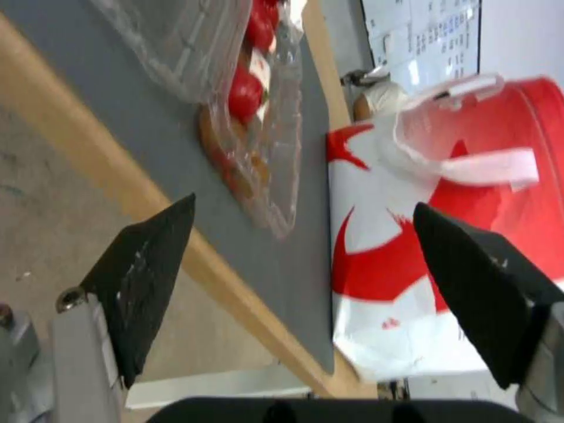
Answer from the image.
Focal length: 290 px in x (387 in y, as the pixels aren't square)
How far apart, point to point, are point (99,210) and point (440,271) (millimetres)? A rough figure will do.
994 mm.

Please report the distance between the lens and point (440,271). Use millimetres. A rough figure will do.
108 mm.

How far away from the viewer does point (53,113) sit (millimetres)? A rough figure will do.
109 mm.

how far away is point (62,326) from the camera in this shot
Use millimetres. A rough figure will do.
65 mm.

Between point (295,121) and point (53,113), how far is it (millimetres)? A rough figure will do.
187 mm.

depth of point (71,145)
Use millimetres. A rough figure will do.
118 mm.

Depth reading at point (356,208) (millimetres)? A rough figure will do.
402 mm.

